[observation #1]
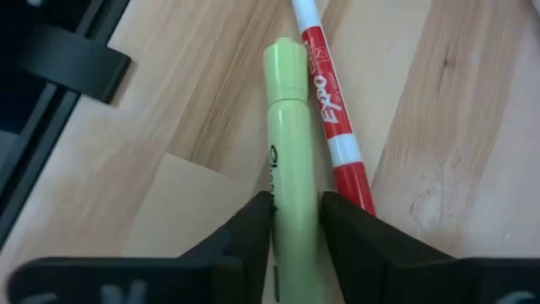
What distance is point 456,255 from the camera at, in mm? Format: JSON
{"result_mm": 91}
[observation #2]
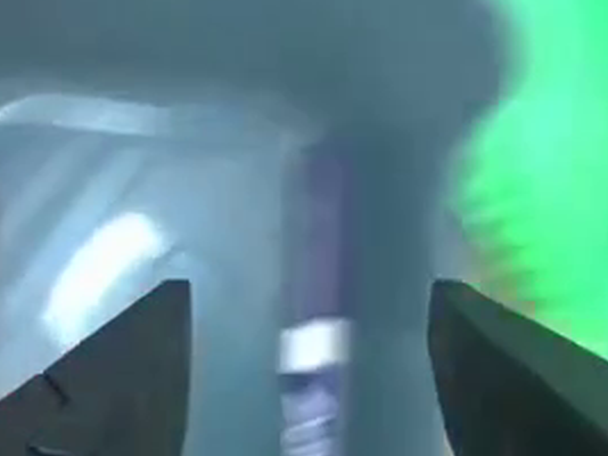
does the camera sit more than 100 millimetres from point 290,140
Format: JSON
{"result": true}
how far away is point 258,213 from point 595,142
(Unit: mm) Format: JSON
{"result_mm": 105}
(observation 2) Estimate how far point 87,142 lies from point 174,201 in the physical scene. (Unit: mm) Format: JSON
{"result_mm": 29}
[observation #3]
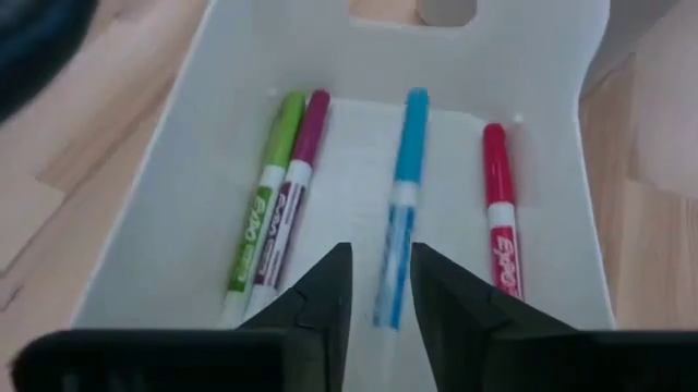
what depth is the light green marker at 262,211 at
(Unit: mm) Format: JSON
{"result_mm": 159}
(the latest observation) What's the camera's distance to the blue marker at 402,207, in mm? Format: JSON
{"result_mm": 161}
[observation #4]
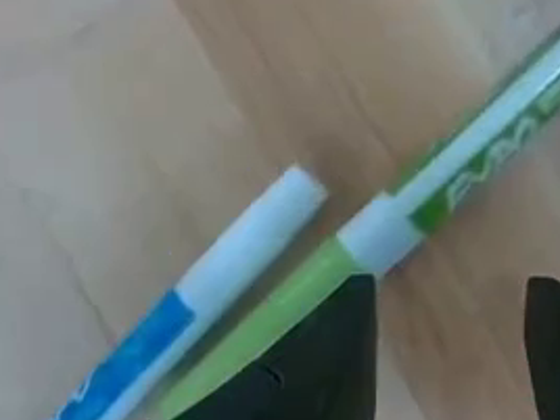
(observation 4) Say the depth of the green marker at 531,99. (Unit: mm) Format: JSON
{"result_mm": 109}
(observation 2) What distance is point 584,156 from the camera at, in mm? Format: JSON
{"result_mm": 224}
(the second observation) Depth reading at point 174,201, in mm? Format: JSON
{"result_mm": 196}
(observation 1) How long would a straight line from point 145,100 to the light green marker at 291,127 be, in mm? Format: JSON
{"result_mm": 65}
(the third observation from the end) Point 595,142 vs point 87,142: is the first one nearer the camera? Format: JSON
{"result": false}
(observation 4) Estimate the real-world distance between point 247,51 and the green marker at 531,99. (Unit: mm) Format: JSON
{"result_mm": 50}
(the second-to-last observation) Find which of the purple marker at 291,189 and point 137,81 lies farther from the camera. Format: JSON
{"result": "point 137,81"}
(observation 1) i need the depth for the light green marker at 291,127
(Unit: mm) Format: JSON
{"result_mm": 91}
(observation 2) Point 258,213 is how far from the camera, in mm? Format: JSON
{"result_mm": 199}
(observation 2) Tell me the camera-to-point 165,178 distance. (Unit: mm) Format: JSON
{"result_mm": 197}
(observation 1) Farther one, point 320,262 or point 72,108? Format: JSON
{"result": "point 72,108"}
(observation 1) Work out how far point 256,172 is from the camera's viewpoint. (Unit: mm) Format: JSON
{"result_mm": 103}
